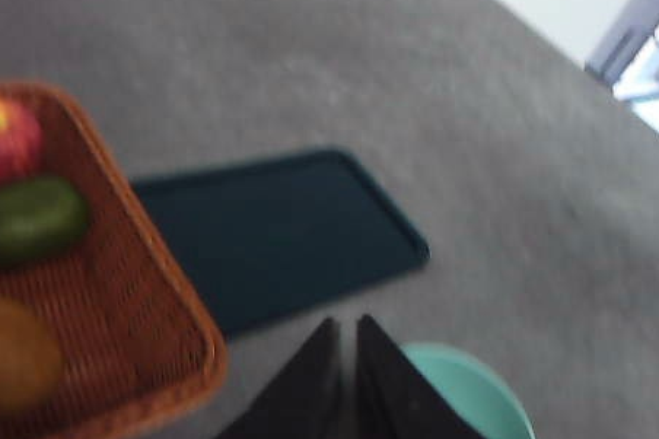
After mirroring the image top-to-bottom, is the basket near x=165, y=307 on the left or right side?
left
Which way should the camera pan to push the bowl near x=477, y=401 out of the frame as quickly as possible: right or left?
left
